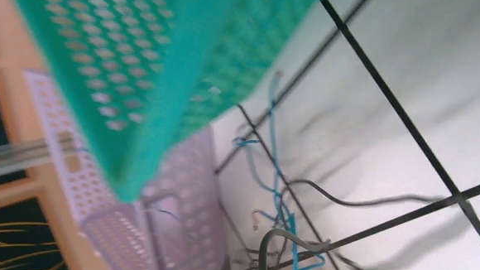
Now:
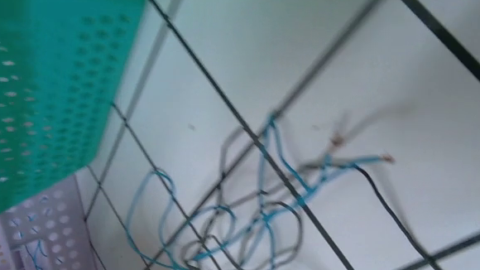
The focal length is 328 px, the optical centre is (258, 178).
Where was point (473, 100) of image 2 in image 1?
out of view
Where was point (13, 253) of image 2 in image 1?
[143, 212]
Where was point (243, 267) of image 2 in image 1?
out of view
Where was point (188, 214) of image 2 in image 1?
[462, 188]
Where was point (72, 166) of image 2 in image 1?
[235, 99]
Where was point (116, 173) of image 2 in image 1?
[293, 113]
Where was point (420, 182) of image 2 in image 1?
out of view
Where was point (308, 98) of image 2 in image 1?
out of view
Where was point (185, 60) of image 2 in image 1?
out of view
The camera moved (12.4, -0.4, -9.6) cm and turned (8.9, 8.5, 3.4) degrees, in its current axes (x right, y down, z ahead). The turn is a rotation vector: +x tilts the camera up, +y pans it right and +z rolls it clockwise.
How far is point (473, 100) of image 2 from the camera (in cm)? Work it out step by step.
Same point in image 1: out of view, so can't triangulate
Estimated depth ~ 12.0 cm
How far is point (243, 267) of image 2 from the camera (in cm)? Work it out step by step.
Same point in image 1: out of view, so can't triangulate
Estimated depth ~ 22.7 cm
